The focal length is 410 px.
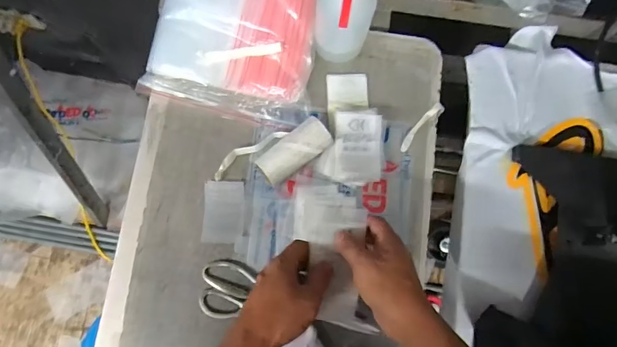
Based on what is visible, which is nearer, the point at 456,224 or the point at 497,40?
the point at 456,224

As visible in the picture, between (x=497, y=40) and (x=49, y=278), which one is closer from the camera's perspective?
(x=497, y=40)

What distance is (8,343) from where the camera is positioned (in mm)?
1246

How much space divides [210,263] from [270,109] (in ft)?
0.724

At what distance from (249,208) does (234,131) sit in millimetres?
110

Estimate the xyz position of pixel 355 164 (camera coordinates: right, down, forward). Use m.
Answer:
(0.063, -0.012, 0.551)

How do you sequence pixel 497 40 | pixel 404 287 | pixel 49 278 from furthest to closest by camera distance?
1. pixel 49 278
2. pixel 497 40
3. pixel 404 287

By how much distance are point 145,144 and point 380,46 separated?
36.2 cm

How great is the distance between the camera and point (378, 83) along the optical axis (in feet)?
1.937

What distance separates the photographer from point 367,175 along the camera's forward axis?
55.4cm

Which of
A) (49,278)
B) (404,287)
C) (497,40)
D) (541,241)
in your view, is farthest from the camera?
(49,278)

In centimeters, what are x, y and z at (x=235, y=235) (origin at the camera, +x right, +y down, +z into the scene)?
(-9.7, 8.2, 54.3)

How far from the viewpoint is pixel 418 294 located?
38.0 cm

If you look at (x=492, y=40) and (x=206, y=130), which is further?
(x=492, y=40)

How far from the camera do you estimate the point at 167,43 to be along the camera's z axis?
21.91 inches

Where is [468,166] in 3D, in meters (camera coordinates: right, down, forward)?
(0.223, -0.010, 0.567)

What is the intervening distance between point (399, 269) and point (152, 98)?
1.346 feet

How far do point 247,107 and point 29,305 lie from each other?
1184 millimetres

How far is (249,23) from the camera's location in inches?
21.89

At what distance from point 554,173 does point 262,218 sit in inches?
15.66

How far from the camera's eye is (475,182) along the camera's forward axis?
0.564 metres

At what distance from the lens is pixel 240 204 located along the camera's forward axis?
550 mm

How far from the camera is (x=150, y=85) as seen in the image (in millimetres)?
570
